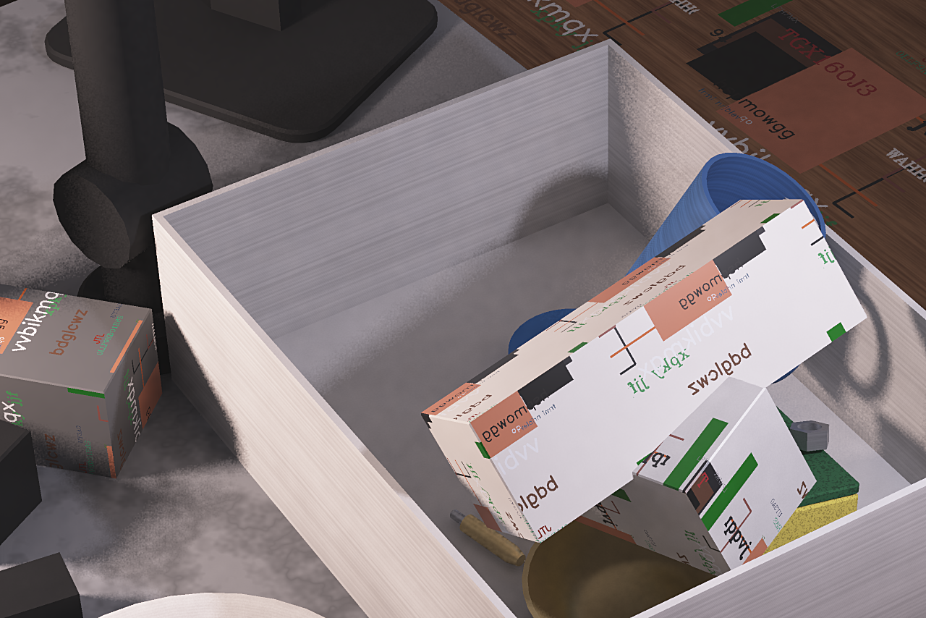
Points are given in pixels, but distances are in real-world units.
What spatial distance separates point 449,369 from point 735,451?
304 millimetres

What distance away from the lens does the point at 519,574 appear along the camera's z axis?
159.7 centimetres

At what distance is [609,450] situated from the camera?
1.46 meters

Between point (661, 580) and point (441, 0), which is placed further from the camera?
point (441, 0)

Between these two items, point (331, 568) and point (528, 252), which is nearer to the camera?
point (331, 568)

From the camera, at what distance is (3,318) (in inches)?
65.98

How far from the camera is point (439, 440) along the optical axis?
4.914ft

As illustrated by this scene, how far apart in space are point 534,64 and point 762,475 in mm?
1728

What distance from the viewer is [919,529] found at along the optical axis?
1.49 m

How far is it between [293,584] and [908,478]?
33.8 centimetres

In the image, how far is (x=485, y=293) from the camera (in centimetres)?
177.6

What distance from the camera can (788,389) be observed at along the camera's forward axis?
5.588 feet

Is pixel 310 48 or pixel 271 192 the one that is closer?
pixel 271 192

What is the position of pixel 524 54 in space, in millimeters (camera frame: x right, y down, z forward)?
(65, -267, 3184)

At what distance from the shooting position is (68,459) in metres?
1.67

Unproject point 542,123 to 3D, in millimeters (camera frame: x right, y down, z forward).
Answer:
(46, -108, 1770)

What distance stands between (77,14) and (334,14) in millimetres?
413
